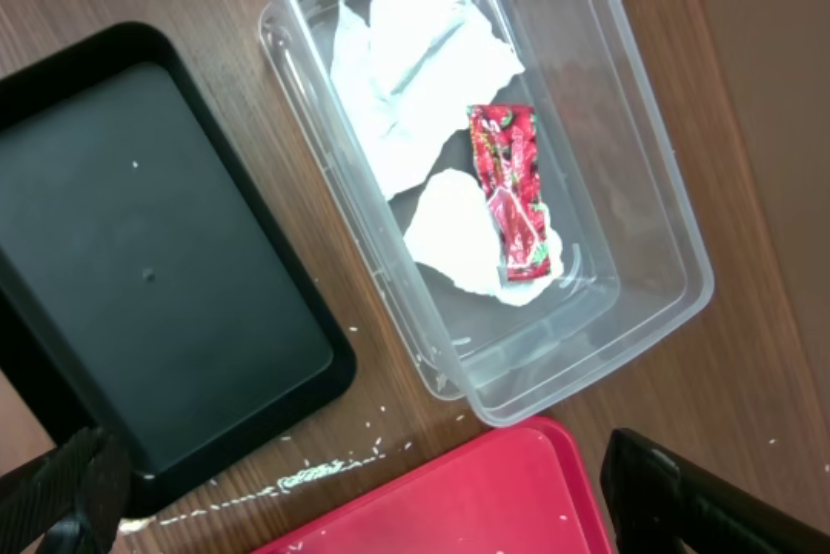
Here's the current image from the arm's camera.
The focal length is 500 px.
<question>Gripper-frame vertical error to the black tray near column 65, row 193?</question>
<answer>down by 2.2 centimetres</answer>
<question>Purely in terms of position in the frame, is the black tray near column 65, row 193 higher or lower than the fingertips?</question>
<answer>higher</answer>
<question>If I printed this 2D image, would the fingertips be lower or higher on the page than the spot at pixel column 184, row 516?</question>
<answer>higher</answer>
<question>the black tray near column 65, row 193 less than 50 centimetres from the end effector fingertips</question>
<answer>yes</answer>
